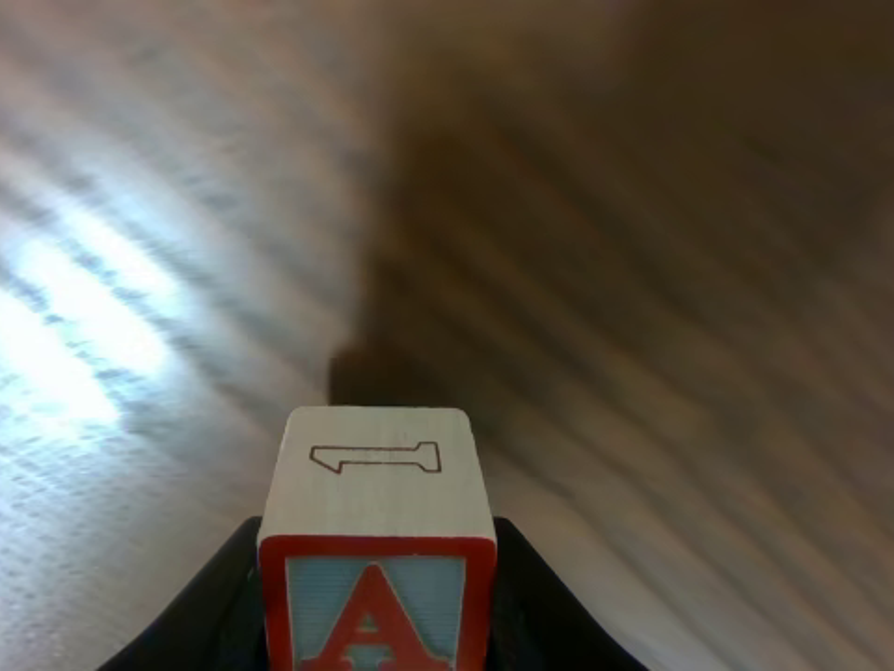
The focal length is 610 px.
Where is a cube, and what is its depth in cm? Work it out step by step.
Position in the image: (377, 530)
Edges: (259, 538), (494, 538)
Apparent size = 494 - 259 = 235 px
Real size ≈ 2.8 cm
Depth = focal length · real size / apparent size = 610 · 2.8 / 235 = 7.3 cm
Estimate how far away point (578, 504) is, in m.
0.128
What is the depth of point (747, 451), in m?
0.124
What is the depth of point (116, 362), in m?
0.112
